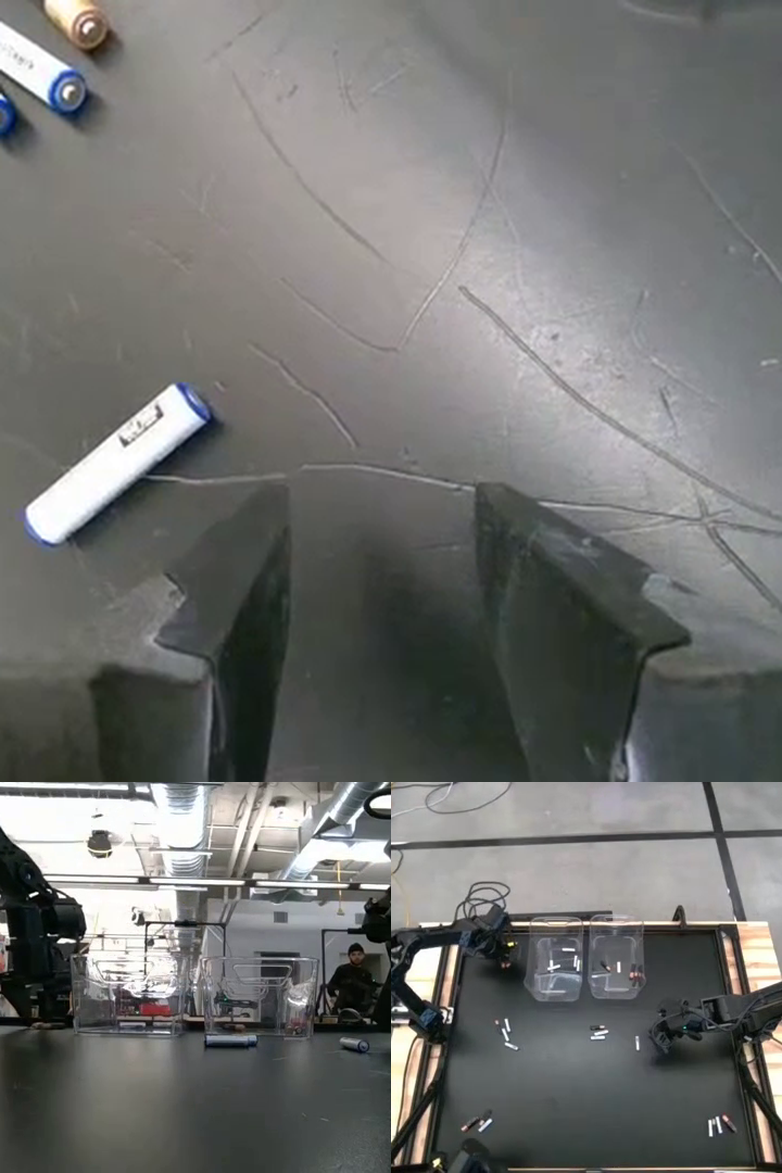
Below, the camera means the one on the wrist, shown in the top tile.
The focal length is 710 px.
> Distance from the jaw tips to the white battery at x=120, y=461 along the approach axis? Measure in centimetres.
3.1cm
> Before grasping the white battery at x=120, y=461, does the gripper need to go left?
yes
